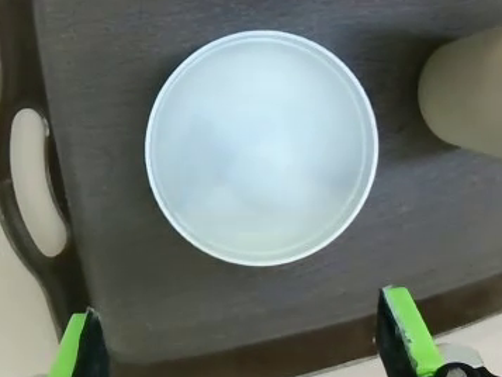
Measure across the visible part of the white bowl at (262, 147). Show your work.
Physical span ≈ 12.3 cm
Edges: (145, 149), (377, 149)
Span in the image = 377 - 145 = 232 px
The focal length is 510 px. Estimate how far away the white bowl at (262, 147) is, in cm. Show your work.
Distance = focal length · physical span / span in the image = 510 · 12.3 / 232 = 27.0 cm
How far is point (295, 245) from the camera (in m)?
0.268
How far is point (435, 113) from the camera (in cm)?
28.3
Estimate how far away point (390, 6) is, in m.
0.301
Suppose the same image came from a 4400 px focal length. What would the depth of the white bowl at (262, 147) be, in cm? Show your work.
Distance = focal length · physical span / span in the image = 4400 · 12.3 / 232 = 233.3 cm
